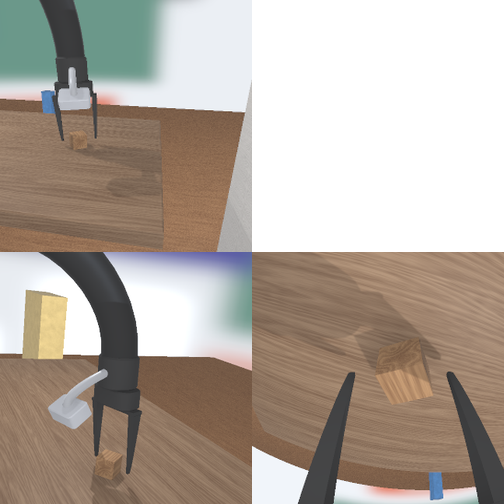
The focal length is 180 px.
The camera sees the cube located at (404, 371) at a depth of 0.123 m.
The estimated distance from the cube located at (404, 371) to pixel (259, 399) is 0.249 m.
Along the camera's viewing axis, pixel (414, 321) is 0.133 m out.
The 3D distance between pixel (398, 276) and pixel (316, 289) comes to 0.065 m.
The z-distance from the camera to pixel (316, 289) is 0.122 m.
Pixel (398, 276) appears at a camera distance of 0.110 m.
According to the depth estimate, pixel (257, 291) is 0.127 m from the camera.
